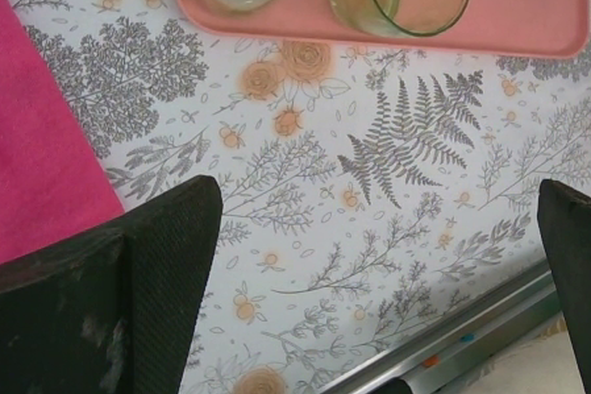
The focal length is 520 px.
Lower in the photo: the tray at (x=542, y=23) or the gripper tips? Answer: The gripper tips
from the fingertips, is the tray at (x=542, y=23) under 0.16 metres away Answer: No
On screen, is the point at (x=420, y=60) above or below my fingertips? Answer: Above
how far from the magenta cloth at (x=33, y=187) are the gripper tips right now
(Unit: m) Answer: Around 0.282 metres
